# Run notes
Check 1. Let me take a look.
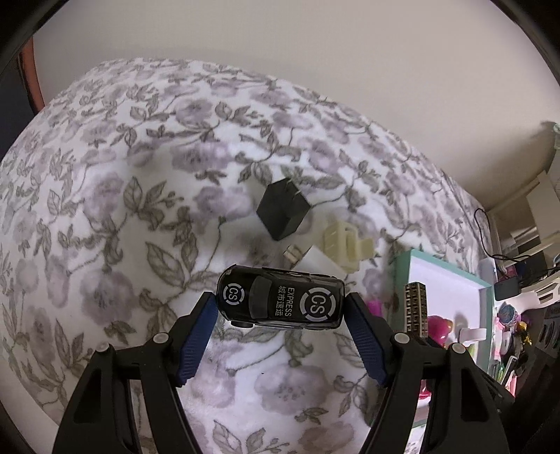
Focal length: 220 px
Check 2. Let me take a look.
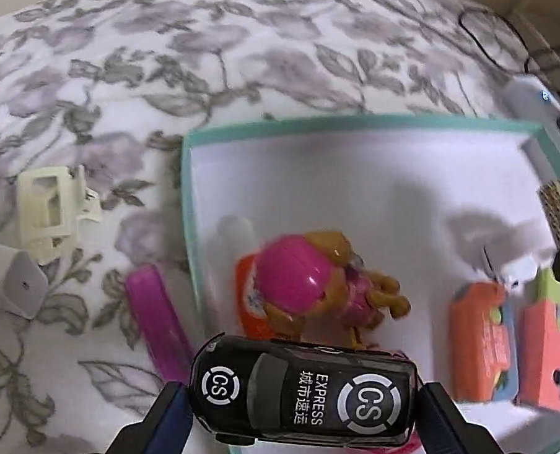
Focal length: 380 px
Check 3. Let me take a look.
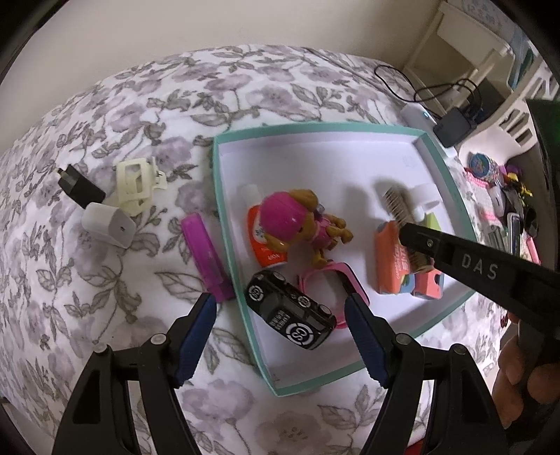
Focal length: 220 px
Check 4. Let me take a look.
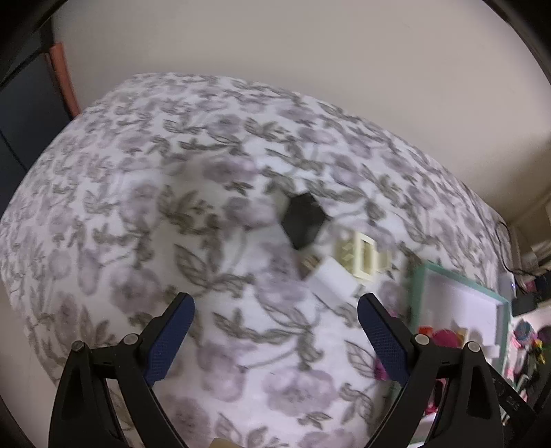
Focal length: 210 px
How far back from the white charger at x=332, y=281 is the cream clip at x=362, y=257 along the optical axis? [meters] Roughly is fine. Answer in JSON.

{"answer_m": 0.03}

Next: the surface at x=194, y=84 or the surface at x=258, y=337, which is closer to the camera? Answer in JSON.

{"answer": "surface at x=258, y=337"}

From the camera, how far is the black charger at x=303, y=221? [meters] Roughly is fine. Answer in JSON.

{"answer_m": 0.19}

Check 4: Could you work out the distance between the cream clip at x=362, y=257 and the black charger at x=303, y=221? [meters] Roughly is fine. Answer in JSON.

{"answer_m": 0.08}

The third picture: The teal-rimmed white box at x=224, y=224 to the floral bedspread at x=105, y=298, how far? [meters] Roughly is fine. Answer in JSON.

{"answer_m": 0.15}

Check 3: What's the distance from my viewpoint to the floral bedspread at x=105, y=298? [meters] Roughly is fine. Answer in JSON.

{"answer_m": 0.16}

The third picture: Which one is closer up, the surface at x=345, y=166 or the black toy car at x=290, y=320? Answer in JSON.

{"answer": "black toy car at x=290, y=320"}

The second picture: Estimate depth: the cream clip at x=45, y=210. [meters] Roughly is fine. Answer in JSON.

{"answer_m": 0.19}

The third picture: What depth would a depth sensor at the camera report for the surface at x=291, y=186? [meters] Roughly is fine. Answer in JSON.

{"answer_m": 0.21}

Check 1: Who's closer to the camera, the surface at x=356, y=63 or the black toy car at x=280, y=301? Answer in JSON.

{"answer": "black toy car at x=280, y=301"}

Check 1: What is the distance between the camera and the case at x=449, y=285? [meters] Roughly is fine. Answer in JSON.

{"answer_m": 0.27}

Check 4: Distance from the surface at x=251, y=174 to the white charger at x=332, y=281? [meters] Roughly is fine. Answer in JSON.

{"answer_m": 0.17}

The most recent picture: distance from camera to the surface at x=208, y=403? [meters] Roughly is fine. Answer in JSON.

{"answer_m": 0.15}

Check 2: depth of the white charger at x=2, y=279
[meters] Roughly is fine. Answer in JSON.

{"answer_m": 0.15}

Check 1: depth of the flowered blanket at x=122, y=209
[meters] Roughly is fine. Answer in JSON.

{"answer_m": 0.19}

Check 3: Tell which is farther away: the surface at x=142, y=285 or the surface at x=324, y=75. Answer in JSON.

{"answer": "surface at x=324, y=75"}

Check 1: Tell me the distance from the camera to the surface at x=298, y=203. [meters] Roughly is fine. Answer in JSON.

{"answer_m": 0.19}

